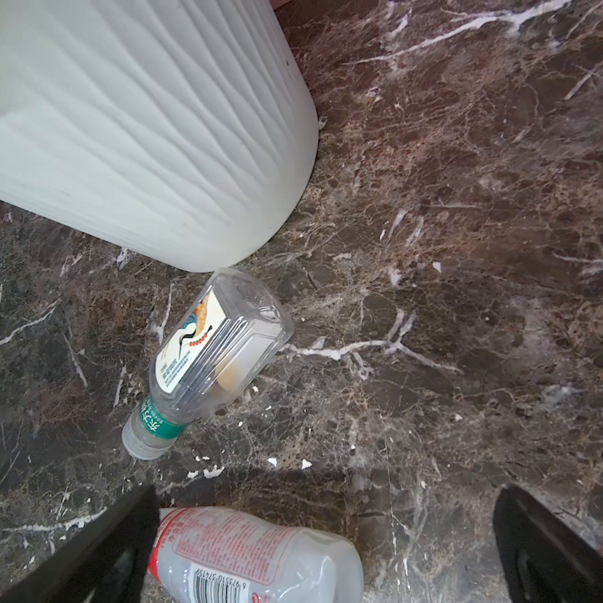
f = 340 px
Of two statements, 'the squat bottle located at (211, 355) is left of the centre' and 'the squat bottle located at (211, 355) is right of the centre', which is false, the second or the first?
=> the second
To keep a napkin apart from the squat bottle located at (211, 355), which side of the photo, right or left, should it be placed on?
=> right
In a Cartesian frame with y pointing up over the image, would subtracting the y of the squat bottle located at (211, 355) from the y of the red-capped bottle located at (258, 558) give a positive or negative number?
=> negative
